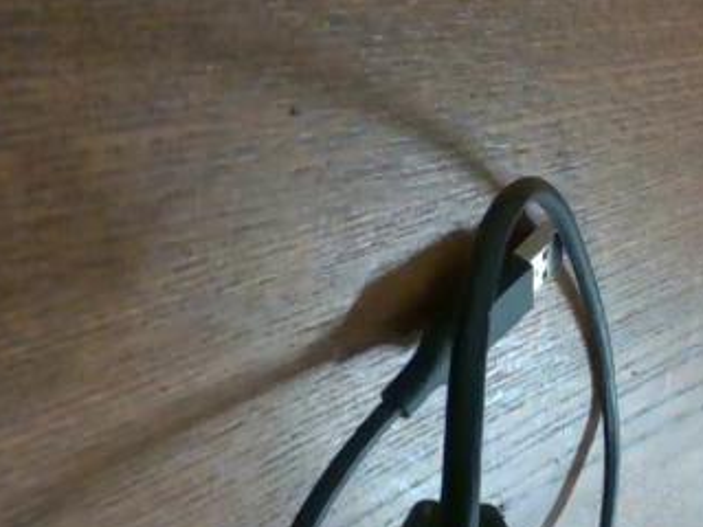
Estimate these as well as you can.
> Tell me the distance from the camera to the spot at pixel (418,121).
A) 2.4 inches
B) 4.9 inches
C) 9.9 inches
B)
> If I'm looking through this camera, how far away is the spot at pixel (638,457)?
A) 7.9 inches
B) 5.5 inches
A)
> How far off is the spot at pixel (638,457) from the spot at pixel (523,330)?
A) 1.9 inches
B) 3.0 inches
C) 1.2 inches
D) 4.8 inches
B)
> Which is closer to where the photo was taken from, the spot at pixel (227,319) or the spot at pixel (523,330)?
A) the spot at pixel (227,319)
B) the spot at pixel (523,330)
A)
> Depth-wise, the spot at pixel (326,66) or the spot at pixel (699,503): which comes first?
A) the spot at pixel (699,503)
B) the spot at pixel (326,66)
B)
